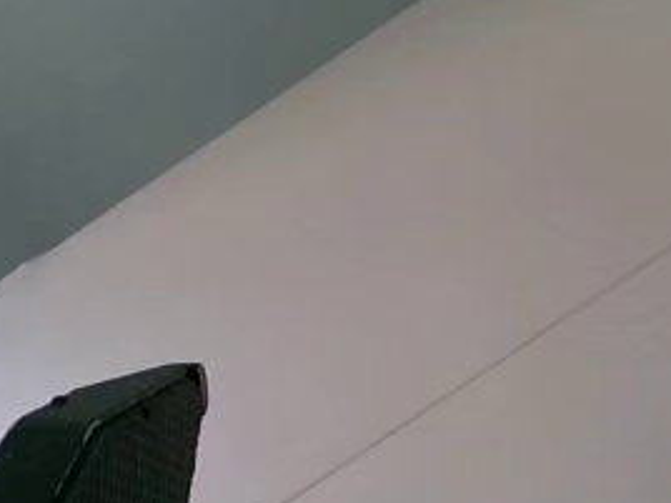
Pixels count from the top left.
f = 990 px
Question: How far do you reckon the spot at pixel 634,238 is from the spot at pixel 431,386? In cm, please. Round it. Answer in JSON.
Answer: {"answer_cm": 10}

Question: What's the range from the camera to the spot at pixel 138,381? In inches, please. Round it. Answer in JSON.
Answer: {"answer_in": 4}

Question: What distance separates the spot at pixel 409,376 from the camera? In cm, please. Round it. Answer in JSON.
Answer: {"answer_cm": 39}

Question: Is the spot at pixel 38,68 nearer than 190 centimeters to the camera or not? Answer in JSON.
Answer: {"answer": true}

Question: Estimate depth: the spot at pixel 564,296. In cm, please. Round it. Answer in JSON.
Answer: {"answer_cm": 38}

